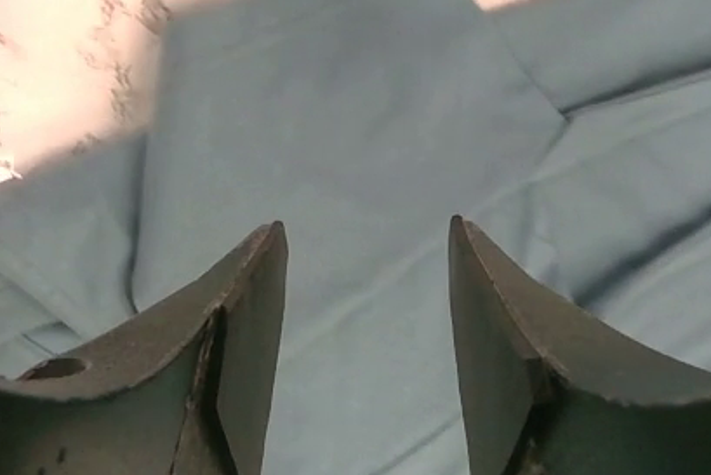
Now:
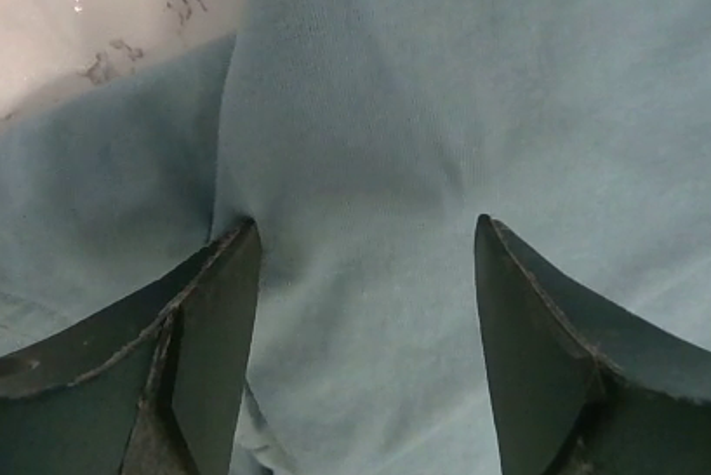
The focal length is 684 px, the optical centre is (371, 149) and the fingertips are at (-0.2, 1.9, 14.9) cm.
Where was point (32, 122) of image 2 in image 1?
[43, 174]
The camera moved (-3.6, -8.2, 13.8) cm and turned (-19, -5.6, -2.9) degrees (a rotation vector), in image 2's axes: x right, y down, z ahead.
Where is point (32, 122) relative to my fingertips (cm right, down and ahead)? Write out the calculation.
Same point in image 1: (43, 174)
Lens distortion: small
Without the rotation = (43, 174) rotated by (19, 5.6, 2.9) degrees = (114, -71)
Shift in y = -71 - 122 = -193 px
Pixels from centre = -71 - 149 = -220 px
Depth = (focal length × move down - pixels from centre × move ahead) / shift = (684 × (-8.2) - (-220) × 13.8) / (-193) = (-5608.8 - (-3036)) / (-193) = -2572.8 / (-193) = 13.3 cm
Right of the camera = (x - centre x) × depth / focal length = (32 - 371) × 13.3 / 684 = -6.6 cm
Down from the camera = (y - centre y) × depth / focal length = (122 - 149) × 13.3 / 684 = -0.5 cm
Offset = (right, down, depth) - fingertips = (-6.6, -0.5, 13.3) - (-0.2, 1.9, 14.9) = (-6.4, -2.4, -1.6) cm
Between the fingers? no
